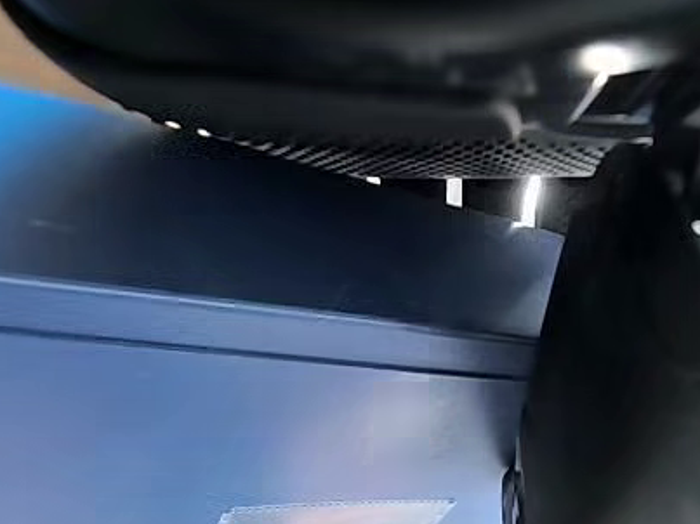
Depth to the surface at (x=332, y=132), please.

Somewhere near 0.069 m.

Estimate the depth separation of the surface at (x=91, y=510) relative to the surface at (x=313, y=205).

Around 0.024 m deeper.

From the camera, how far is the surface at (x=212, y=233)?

That's 0.086 m.

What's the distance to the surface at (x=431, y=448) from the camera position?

I'd estimate 0.091 m.

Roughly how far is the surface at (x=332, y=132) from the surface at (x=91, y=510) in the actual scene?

Roughly 0.098 m.

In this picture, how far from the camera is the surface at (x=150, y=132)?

The camera is 0.104 m from the surface at (x=150, y=132).

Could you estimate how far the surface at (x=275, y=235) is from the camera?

The surface at (x=275, y=235) sits about 0.087 m away.

